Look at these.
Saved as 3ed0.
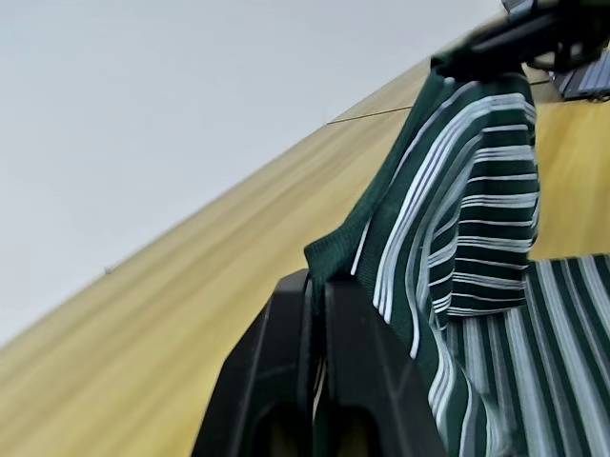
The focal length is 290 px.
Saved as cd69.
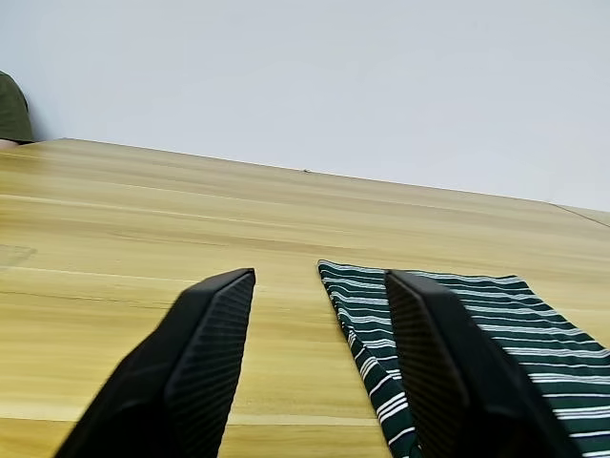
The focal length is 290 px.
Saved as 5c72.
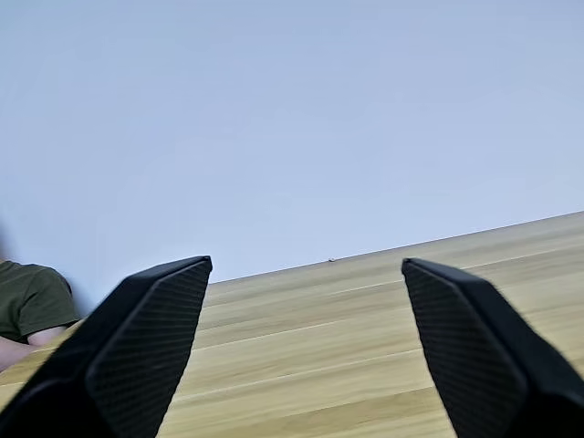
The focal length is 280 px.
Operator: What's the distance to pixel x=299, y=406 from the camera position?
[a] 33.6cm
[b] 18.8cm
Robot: [a]
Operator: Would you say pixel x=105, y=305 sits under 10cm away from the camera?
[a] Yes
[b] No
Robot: [a]
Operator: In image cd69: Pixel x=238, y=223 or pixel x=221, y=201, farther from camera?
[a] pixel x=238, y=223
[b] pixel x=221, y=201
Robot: [b]
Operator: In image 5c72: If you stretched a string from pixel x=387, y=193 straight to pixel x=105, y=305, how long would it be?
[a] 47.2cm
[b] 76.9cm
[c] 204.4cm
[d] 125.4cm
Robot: [b]
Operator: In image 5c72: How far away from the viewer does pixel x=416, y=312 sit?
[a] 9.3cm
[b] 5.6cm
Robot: [a]
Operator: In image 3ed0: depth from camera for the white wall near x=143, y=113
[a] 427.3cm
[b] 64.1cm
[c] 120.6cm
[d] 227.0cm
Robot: [b]
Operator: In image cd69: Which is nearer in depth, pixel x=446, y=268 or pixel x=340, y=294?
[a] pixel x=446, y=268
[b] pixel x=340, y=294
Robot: [b]
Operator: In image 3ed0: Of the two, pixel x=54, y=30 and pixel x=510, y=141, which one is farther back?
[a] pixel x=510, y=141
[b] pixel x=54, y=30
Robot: [b]
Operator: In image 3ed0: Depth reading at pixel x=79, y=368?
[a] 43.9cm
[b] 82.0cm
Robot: [a]
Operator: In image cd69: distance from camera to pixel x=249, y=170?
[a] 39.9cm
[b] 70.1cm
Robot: [b]
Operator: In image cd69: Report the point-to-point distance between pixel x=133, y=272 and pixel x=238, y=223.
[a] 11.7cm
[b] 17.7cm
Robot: [b]
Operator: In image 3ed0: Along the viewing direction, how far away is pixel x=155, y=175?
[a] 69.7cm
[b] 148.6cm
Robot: [a]
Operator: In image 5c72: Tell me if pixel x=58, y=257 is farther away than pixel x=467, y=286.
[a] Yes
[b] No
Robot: [a]
